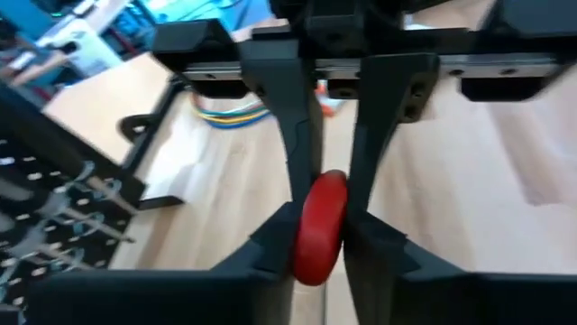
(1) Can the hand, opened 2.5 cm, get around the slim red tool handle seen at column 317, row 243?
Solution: yes
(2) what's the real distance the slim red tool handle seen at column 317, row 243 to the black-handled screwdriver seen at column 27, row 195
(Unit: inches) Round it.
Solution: approximately 11 in
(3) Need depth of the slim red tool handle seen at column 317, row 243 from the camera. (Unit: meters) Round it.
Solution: approximately 0.08 m
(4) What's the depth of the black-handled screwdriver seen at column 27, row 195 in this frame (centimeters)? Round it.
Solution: approximately 24 cm
